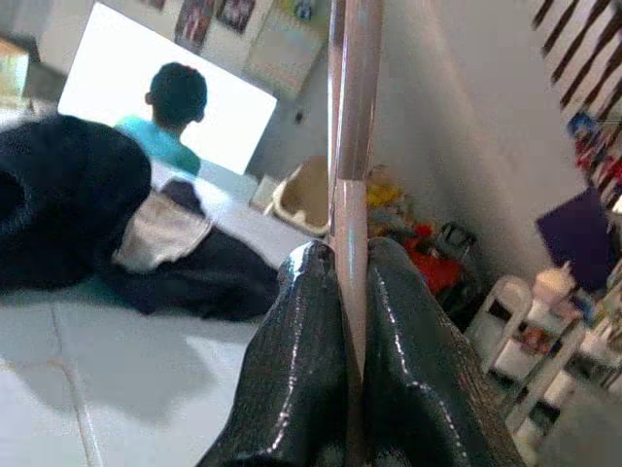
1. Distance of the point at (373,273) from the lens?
About 7.7 cm from the camera.
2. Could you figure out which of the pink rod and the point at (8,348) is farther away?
The point at (8,348).
